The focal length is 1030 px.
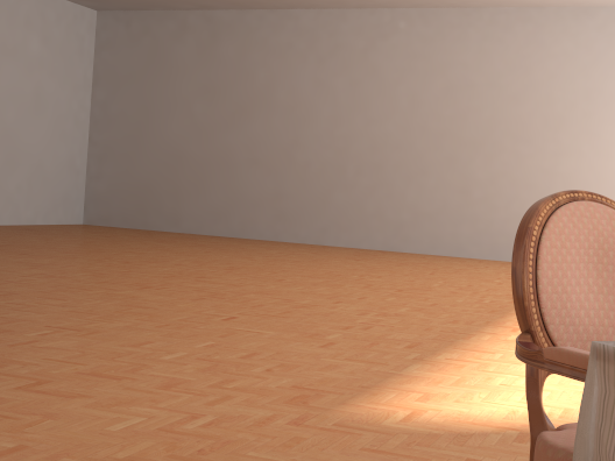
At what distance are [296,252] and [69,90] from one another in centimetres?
594

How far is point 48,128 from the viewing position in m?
17.8

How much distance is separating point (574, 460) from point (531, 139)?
15.0 m

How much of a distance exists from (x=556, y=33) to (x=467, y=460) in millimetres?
13508

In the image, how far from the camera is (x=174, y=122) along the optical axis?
1840 cm

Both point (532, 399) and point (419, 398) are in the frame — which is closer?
point (532, 399)

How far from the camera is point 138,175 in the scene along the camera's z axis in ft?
61.3

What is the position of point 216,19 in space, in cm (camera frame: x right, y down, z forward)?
(-162, -375, 1811)

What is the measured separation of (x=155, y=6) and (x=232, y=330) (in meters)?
12.7

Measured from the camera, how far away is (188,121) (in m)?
18.3

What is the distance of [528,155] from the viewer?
16.3 metres

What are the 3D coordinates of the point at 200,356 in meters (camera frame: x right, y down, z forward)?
(-0.55, 0.65, 5.34)

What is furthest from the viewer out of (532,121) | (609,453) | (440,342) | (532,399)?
(532,121)

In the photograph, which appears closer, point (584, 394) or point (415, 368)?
point (584, 394)

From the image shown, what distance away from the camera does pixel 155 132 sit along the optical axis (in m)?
18.5

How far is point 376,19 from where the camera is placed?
17.1 meters

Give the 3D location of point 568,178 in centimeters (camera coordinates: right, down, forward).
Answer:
(400, -80, 1613)

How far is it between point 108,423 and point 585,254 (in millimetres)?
2075

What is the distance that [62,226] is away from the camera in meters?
17.8

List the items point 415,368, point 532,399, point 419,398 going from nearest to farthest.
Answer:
1. point 532,399
2. point 419,398
3. point 415,368

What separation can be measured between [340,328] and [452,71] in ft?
34.7

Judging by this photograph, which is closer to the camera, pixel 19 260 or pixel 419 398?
pixel 419 398

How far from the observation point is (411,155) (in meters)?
16.9
